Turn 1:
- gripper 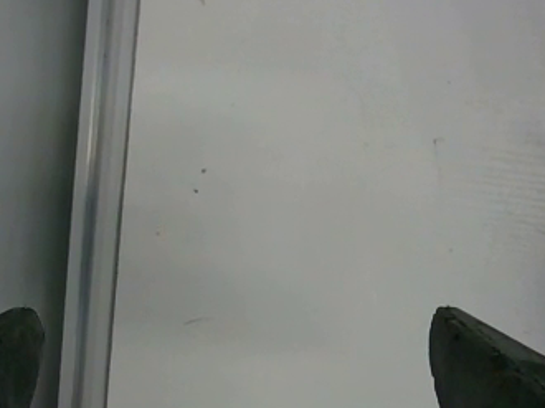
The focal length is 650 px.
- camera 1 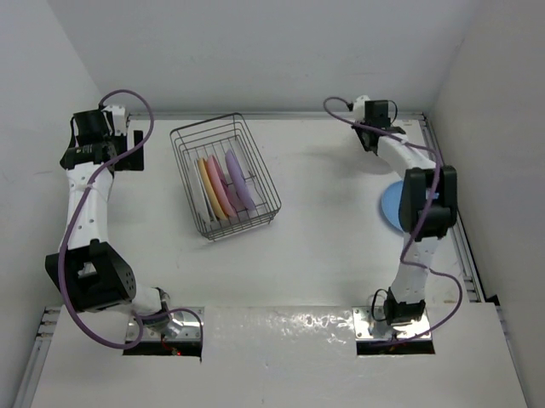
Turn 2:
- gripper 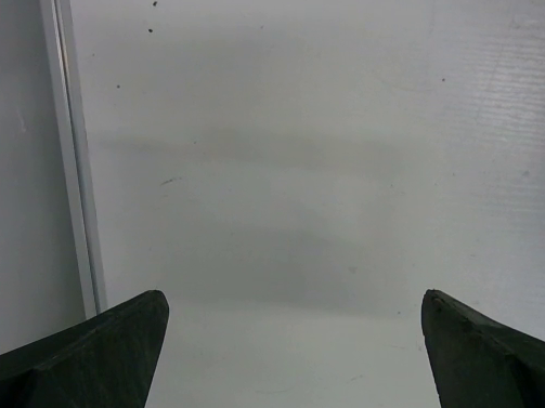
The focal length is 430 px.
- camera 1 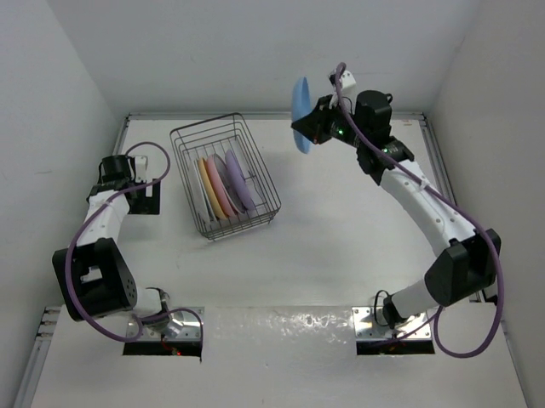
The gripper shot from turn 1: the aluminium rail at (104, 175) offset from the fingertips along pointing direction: 21 cm
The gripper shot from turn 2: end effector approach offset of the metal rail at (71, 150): 14 cm
